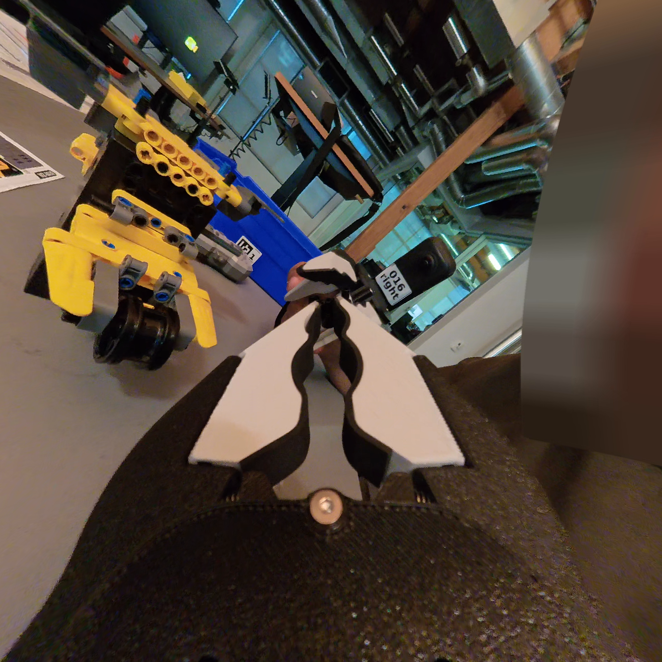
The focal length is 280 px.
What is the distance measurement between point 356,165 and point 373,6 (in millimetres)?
3590

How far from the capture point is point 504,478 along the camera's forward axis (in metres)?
0.061

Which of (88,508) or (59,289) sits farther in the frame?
(88,508)

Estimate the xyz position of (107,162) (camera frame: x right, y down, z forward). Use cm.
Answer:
(-10.9, -8.2, 13.5)

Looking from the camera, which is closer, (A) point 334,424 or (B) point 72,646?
(B) point 72,646

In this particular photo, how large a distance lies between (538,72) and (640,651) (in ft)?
10.137

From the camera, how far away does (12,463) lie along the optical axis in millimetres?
109

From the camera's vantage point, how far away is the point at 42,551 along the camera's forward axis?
100mm

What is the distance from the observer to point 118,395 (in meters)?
0.160

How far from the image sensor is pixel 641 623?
0.158 meters

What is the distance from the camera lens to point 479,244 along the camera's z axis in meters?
3.839

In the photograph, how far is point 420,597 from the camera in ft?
0.136

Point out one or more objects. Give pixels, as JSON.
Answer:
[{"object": "yellow model", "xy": [136, 251]}]

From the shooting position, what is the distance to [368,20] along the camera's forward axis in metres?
3.541

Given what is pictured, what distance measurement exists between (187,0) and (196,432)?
6.474 meters

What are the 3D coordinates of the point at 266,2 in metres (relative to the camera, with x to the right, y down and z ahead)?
(-1.073, -5.481, 4.635)

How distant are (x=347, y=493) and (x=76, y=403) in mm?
223

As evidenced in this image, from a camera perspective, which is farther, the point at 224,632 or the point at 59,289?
the point at 59,289
